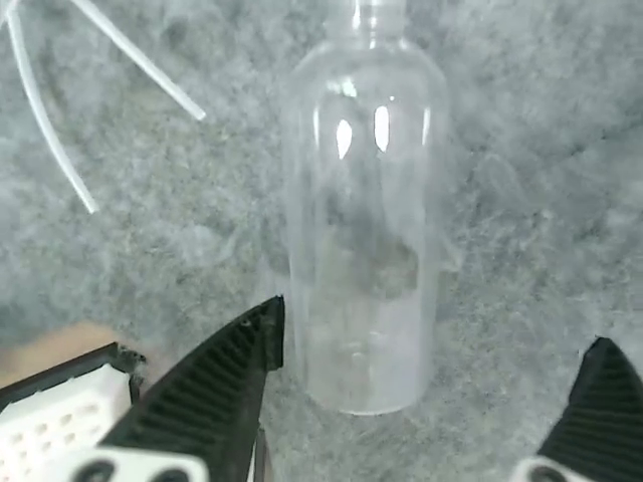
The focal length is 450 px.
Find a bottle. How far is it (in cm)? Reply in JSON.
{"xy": [365, 99], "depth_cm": 13.3}
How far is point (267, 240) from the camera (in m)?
0.15
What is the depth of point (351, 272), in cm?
15.3
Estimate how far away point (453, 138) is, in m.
0.14
